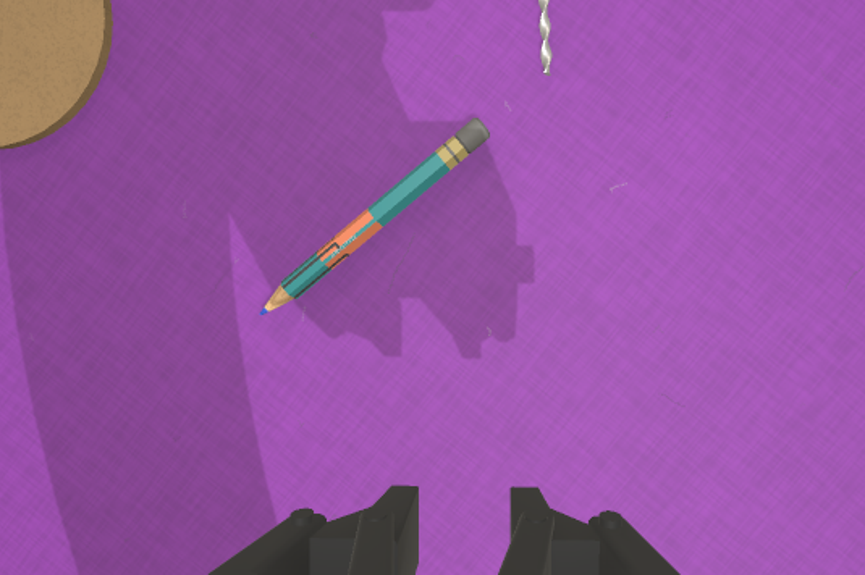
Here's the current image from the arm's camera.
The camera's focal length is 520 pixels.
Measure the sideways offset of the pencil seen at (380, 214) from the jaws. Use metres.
Left by 0.037 metres

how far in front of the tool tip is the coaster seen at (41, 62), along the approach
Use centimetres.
7.7 centimetres

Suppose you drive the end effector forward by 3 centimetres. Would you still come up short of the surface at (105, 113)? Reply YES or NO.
YES

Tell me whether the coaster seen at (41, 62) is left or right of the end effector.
Left

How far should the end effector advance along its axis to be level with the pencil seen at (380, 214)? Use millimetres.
68 millimetres

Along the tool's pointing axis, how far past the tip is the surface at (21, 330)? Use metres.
0.081 metres

